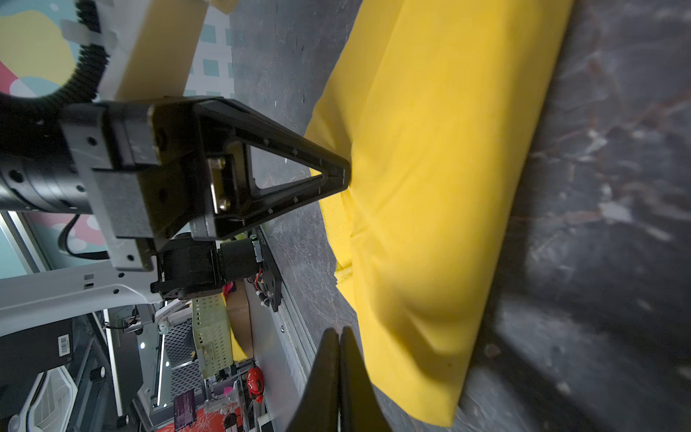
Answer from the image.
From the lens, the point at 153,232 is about 0.10 meters away.
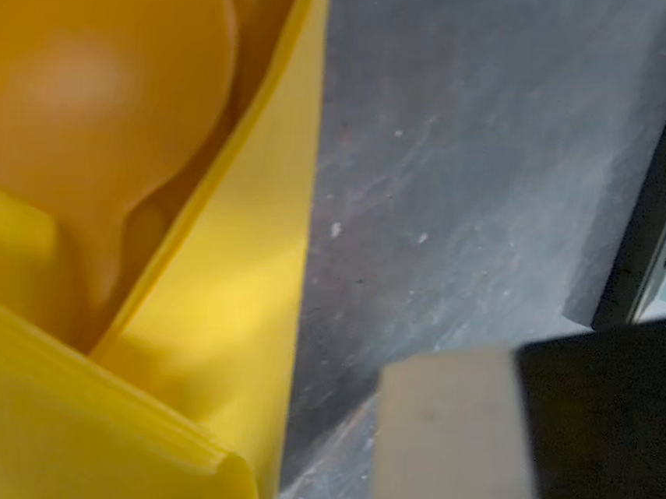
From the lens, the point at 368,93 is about 0.14 meters away.
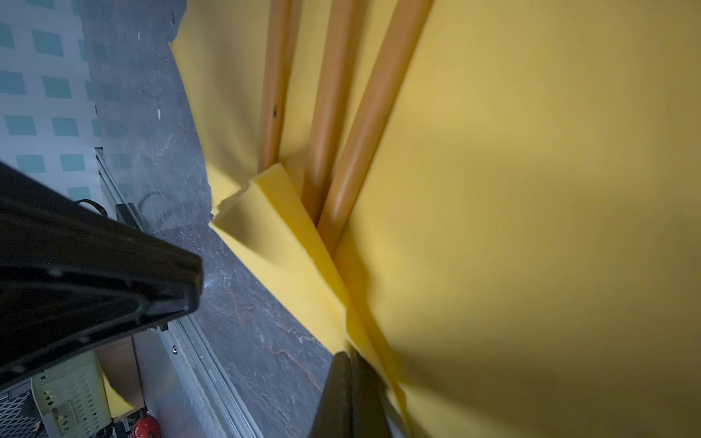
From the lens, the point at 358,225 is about 0.08 meters away.
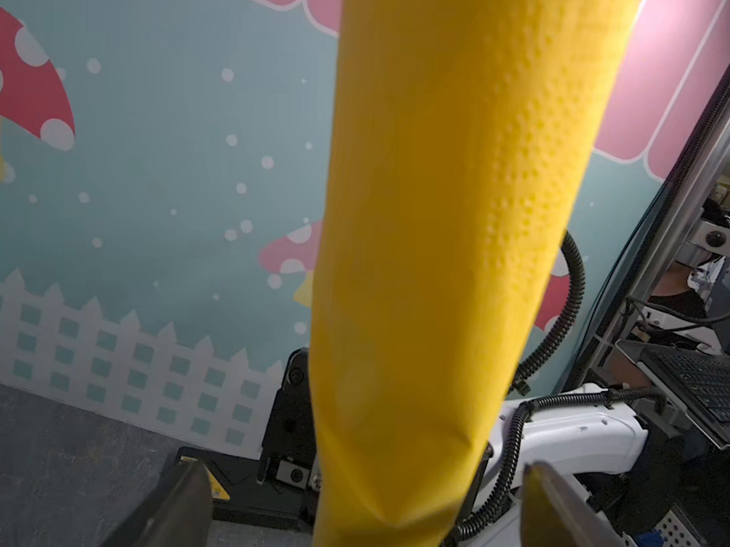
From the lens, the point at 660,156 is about 0.62 meters away.
